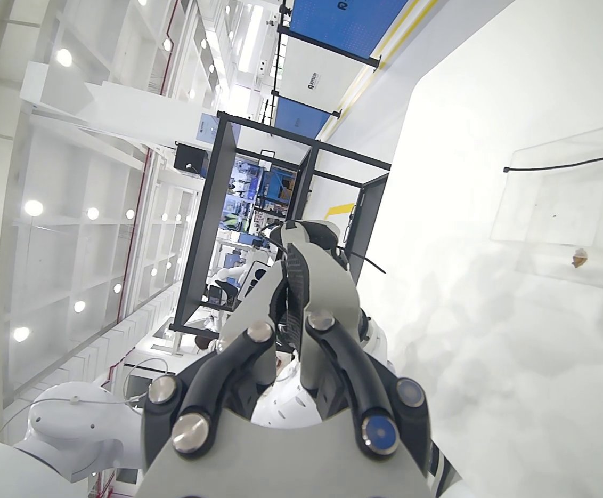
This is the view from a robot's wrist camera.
does point (389, 44) sit further than 160 cm away from the lens
Reply YES or NO.

YES

When you look at this picture and think about how far things are from the camera, which would you say is nearer, point (86, 422) or point (430, 37)?

point (86, 422)

Who's closer to the camera, point (59, 53) or point (35, 88)?

point (35, 88)

From point (59, 53), how far is point (389, 44) (cm)?

326

Checking: how far is point (27, 177) from my camera right now (cm)?

221

How much distance separates the camera from point (470, 254) (cm)?

33

